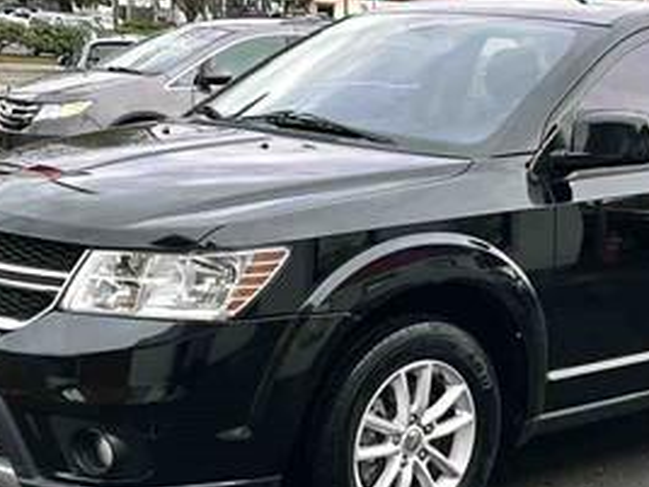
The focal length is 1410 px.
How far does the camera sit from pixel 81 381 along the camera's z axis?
395cm

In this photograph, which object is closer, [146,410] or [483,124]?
[146,410]

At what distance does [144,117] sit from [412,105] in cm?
790

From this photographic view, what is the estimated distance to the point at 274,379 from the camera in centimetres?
406

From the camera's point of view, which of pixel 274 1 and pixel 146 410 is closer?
pixel 146 410

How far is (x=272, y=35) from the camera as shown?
13.5m

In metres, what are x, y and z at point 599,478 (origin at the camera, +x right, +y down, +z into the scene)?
(1.07, 0.92, 5.41)

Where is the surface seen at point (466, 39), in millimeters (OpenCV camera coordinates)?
(539, -769, 5354)

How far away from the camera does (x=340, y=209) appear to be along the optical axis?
167 inches

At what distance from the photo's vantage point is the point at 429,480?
14.7 ft

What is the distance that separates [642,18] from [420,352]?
173cm

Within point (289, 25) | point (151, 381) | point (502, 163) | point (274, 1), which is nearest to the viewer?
point (151, 381)

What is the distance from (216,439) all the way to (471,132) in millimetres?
1479

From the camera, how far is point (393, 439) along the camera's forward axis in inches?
173

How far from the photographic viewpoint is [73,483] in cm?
403

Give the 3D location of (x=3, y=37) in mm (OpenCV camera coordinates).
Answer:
(-11422, -7379, 52873)

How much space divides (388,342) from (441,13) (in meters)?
1.86

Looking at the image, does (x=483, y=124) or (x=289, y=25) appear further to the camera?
(x=289, y=25)

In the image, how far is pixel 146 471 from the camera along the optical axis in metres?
4.00

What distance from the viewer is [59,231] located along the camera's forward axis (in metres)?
4.07

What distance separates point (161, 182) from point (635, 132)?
1.56m

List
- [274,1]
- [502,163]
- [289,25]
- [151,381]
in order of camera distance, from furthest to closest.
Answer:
[274,1] > [289,25] > [502,163] > [151,381]

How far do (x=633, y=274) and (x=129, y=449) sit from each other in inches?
78.2
